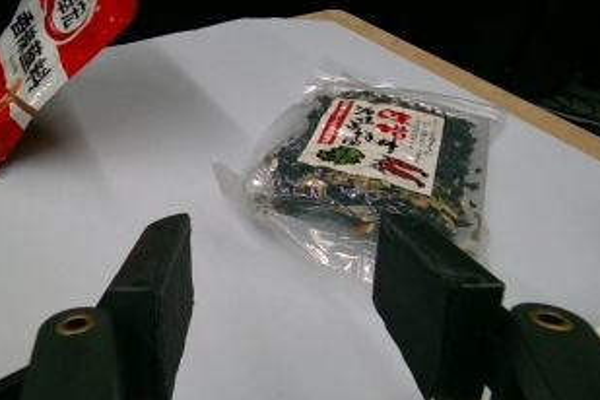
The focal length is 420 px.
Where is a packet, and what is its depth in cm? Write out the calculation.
Location: (375, 150)
Edge pixels: (255, 158), (482, 202)
Span in pixels = √((482 − 255)² + (202 − 158)²) = 231 px
Real span ≈ 17.1 cm
Depth = focal length × real span ÷ span in pixels = 420 × 17.1 ÷ 231 = 31.1 cm
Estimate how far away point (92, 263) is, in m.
0.286
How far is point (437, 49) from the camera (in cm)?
153.8
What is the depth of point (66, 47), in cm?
34.3
